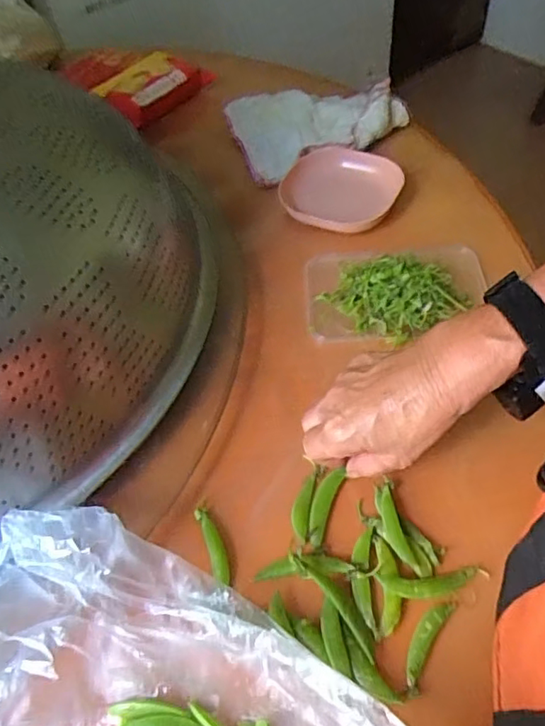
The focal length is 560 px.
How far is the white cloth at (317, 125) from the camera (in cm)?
70.1
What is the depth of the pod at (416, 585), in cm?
36.8
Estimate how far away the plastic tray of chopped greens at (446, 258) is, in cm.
52.5
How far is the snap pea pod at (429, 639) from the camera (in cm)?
35.3
